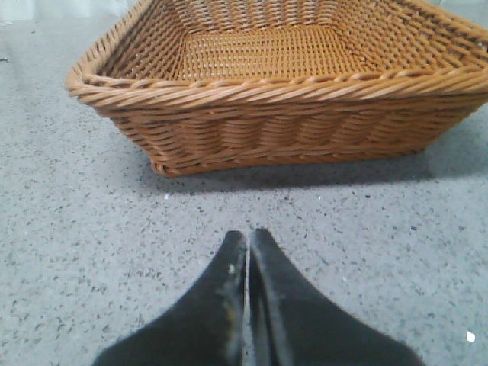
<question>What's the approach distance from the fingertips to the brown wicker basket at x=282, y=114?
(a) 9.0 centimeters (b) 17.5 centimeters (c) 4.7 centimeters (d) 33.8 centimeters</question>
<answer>a</answer>
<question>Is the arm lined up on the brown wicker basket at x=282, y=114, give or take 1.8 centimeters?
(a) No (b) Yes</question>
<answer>a</answer>
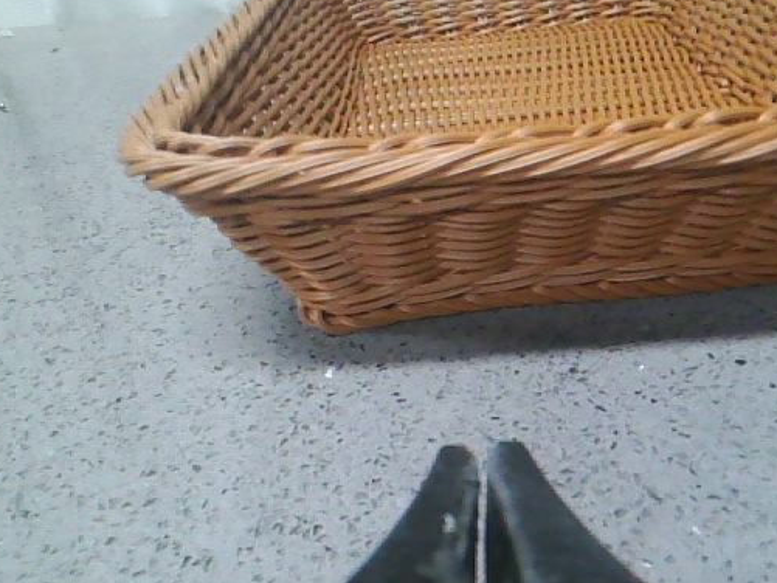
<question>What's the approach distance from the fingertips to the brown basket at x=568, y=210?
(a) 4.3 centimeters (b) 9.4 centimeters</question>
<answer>b</answer>
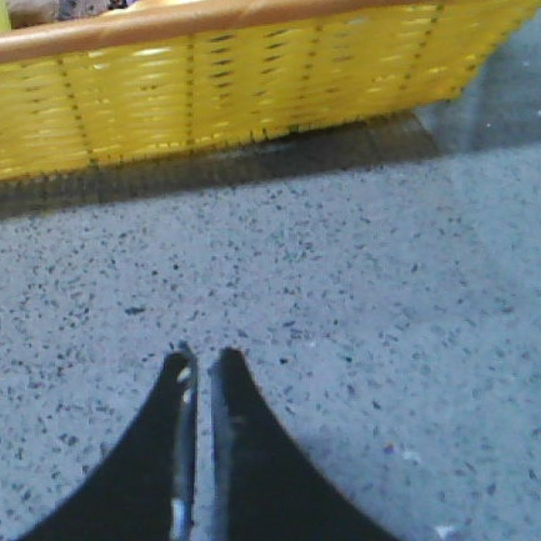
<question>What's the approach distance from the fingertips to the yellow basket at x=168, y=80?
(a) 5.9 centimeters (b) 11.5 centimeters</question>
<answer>b</answer>
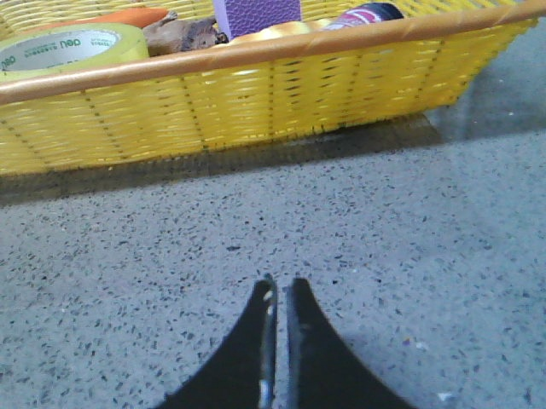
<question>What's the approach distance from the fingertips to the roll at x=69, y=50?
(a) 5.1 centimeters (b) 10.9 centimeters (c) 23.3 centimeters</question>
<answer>c</answer>
